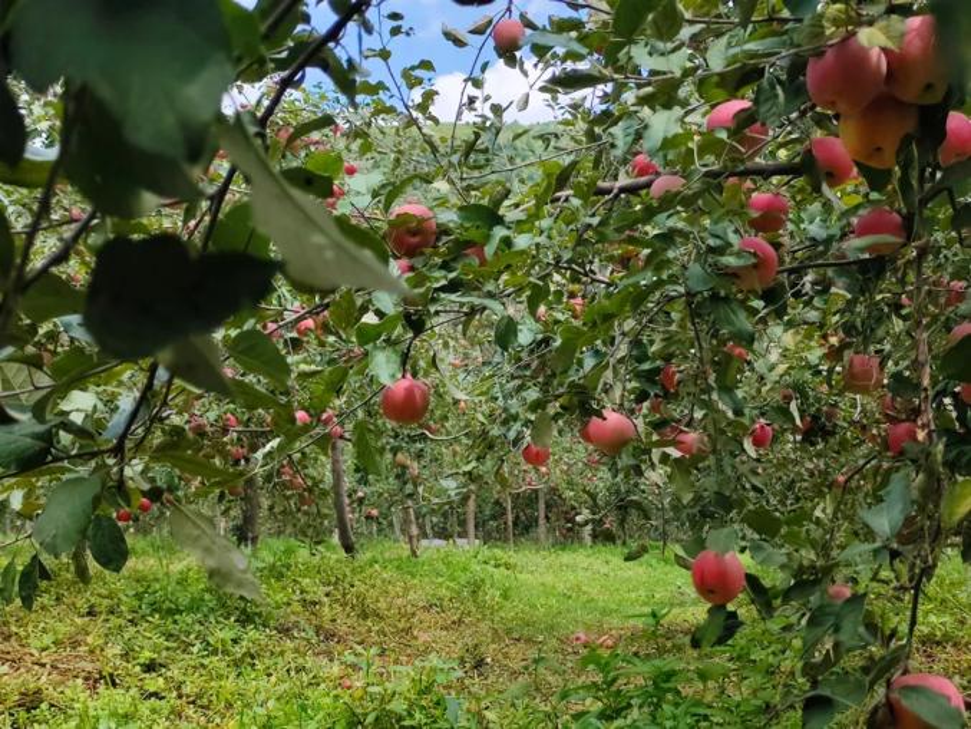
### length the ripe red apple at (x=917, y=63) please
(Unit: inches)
2.9 inches.

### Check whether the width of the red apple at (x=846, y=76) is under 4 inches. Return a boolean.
True

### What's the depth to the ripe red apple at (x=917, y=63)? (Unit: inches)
45.0 inches.

